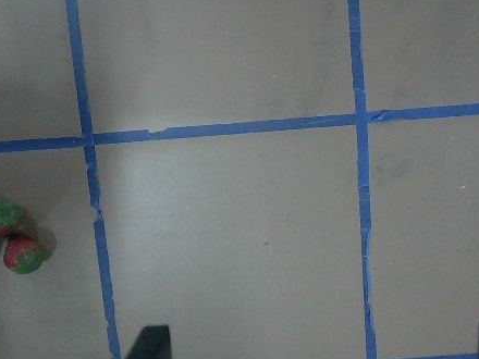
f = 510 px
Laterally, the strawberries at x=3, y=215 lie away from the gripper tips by 258 mm left.
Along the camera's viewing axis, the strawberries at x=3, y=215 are 438 mm out.
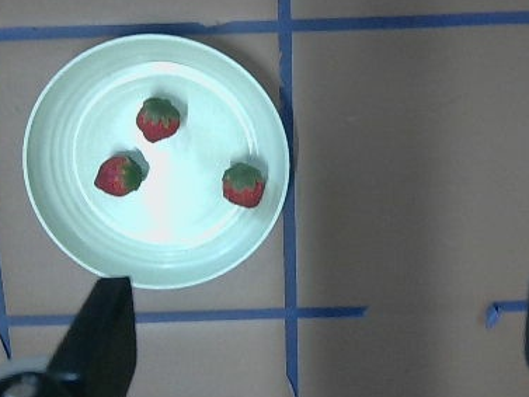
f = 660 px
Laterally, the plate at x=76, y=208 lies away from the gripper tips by 179 mm left.
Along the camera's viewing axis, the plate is 511 mm out.
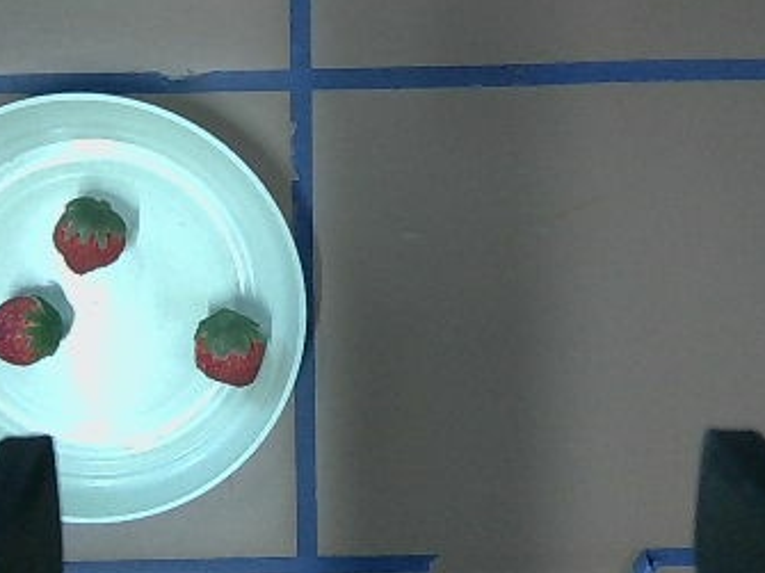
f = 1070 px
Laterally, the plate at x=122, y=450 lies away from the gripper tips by 103 mm left.
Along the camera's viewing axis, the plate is 508 mm out.
